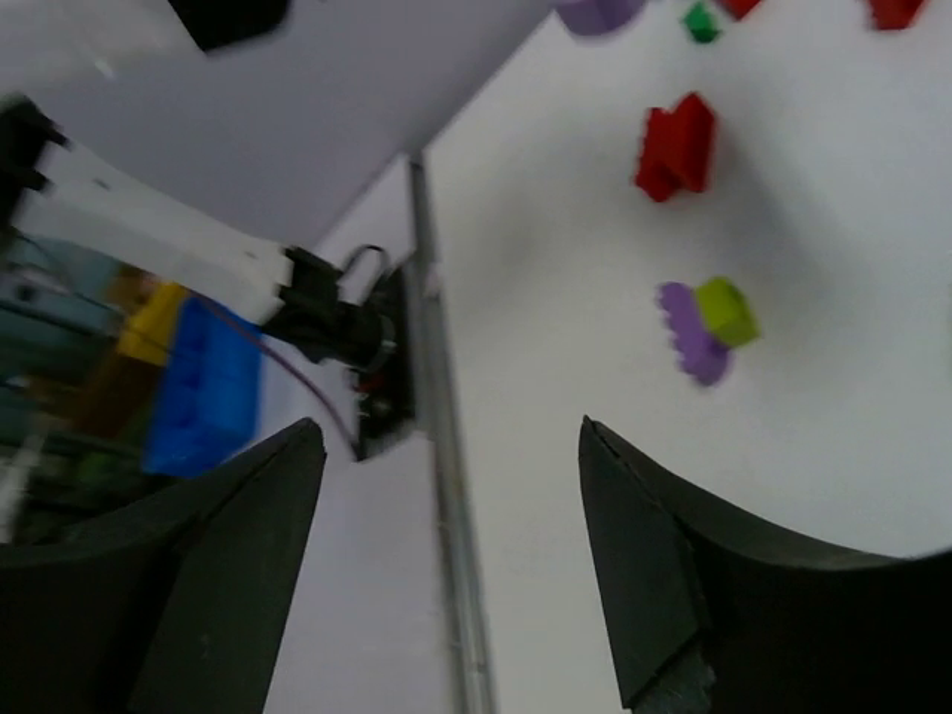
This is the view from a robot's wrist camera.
Which edge of the image, right or left, is the purple lego seen at 705,357 closer to than the gripper is?
A) right B) left
Answer: A
If a horizontal line swept up the image from its bottom edge, which would it touch first, the green lego seen at 699,21 or the purple lego seen at 705,357?
A) the purple lego B) the green lego
Answer: A
After turning the picture upside down, would the green lego seen at 699,21 end up nearer the top edge than the purple lego seen at 705,357?
A) yes B) no
Answer: B
